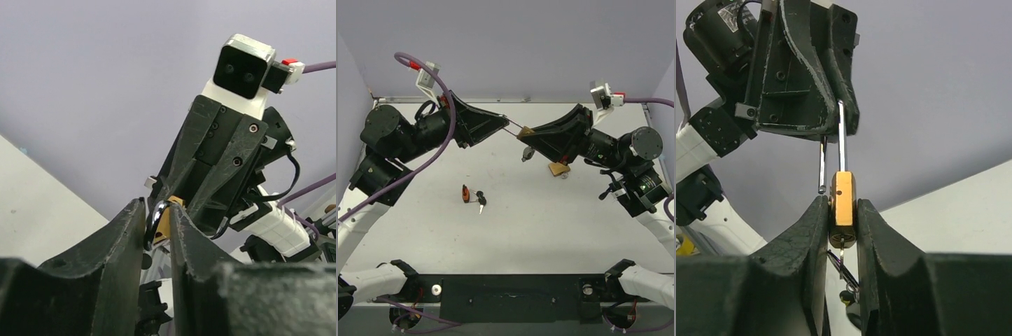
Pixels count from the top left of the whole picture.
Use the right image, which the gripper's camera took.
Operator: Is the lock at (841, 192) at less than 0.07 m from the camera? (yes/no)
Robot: no
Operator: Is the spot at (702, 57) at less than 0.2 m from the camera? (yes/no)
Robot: no
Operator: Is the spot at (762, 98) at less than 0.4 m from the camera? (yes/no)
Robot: yes
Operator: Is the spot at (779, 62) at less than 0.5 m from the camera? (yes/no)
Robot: yes
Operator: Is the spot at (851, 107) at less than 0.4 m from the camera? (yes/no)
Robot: yes
